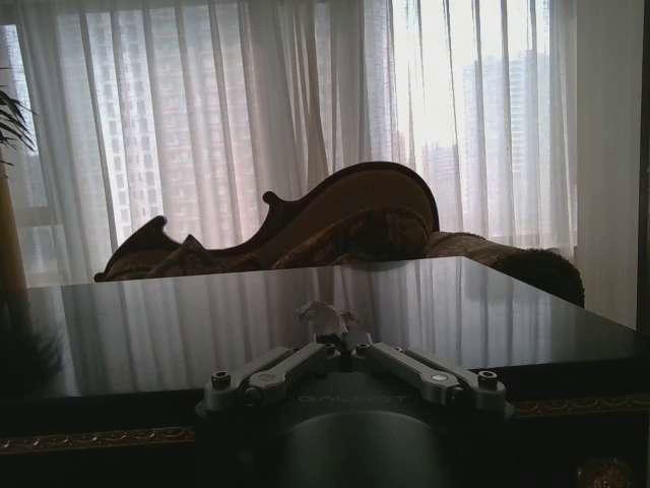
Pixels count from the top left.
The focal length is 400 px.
Let me know the depth of the point at <339, 230>. [m]
Answer:
about 1.66 m
How far away from the viewer does the point at <219, 169> sit in m?
Answer:
about 2.44 m
What's the z-distance of the point at <133, 193> from the camera in m?
Answer:
about 2.45 m
Please tell me the depth of the point at <168, 89> as seen from the camera. [m]
Answer:
about 2.38 m
